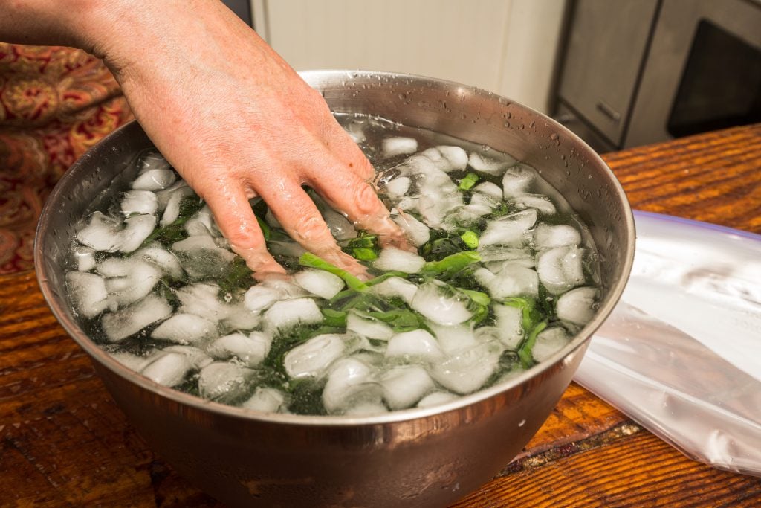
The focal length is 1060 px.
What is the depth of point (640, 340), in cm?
73.1
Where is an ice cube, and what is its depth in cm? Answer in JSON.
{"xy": [134, 317], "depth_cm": 59.8}
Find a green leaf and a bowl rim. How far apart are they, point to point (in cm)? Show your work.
Green leaf: pixel (333, 270), depth ≈ 62.6 cm
Bowl rim: pixel (336, 421), depth ≈ 47.5 cm
Gap in the image plane ≈ 6.6 cm
Depth gap = 62.6 - 47.5 = 15.1 cm
Straight-line distance = √(gap in the image plane² + depth gap²) = √(6.6² + 15.1²) = 16.5 cm
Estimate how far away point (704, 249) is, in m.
0.79
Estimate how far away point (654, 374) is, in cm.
70.6
